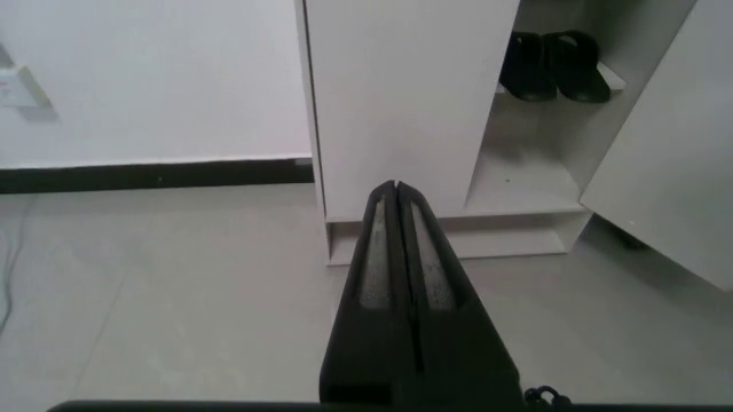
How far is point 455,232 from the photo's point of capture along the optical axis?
887mm

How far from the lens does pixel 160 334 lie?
750mm

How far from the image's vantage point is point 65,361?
716 mm

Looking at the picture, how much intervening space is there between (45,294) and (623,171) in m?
1.21

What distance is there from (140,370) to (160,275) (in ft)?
0.70

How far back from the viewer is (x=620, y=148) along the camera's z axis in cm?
67.5

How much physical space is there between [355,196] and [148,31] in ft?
1.79

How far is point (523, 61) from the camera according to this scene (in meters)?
0.67

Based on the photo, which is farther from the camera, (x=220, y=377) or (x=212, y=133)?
(x=212, y=133)

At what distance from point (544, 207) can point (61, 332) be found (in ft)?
3.37

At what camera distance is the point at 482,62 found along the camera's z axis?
53.4 centimetres

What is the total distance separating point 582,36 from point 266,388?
865mm

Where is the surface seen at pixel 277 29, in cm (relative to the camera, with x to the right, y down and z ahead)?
(-18.1, -37.7, 77.0)

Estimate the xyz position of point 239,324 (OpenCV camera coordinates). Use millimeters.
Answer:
(-257, 231, 766)

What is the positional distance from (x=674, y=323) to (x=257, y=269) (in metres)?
0.91

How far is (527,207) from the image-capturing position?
2.569 feet

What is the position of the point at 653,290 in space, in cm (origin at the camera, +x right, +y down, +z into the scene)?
(65.2, 17.7, 84.2)

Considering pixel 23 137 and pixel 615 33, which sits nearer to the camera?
pixel 615 33

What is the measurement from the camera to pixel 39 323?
770 mm

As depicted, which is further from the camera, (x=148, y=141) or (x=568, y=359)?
(x=148, y=141)

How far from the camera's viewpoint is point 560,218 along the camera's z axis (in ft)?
2.91
